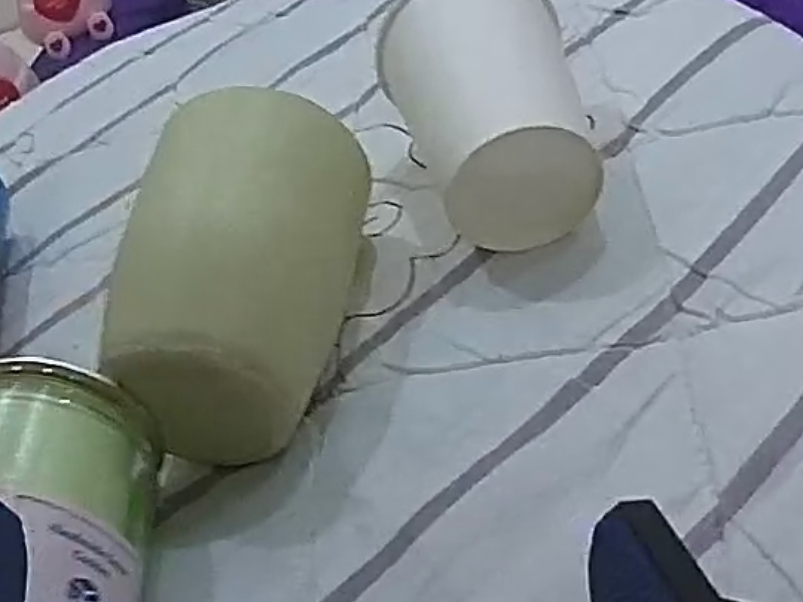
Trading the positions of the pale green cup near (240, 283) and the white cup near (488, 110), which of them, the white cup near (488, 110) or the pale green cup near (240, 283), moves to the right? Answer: the pale green cup
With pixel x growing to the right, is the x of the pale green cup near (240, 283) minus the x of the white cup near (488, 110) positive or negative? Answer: negative
